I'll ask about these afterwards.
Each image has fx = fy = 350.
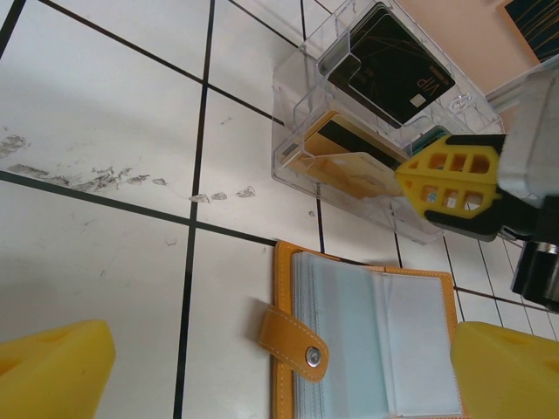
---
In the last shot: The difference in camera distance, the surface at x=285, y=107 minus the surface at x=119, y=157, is 10 centimetres.
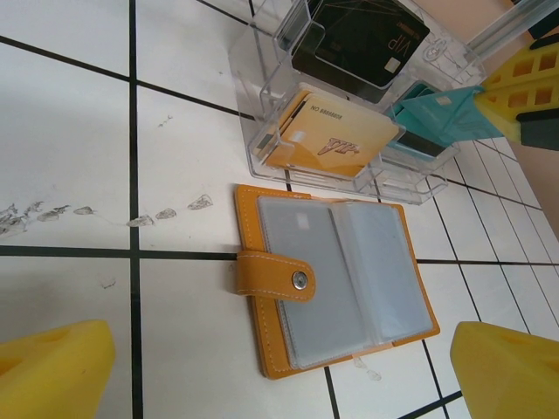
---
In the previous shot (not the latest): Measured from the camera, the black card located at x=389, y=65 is 23 centimetres away.
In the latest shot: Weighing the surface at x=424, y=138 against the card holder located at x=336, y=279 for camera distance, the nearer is the card holder located at x=336, y=279.
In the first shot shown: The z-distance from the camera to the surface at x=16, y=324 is 12 centimetres.
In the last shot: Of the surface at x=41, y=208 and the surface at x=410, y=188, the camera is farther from the surface at x=410, y=188.
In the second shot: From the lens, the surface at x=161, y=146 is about 18 centimetres away.
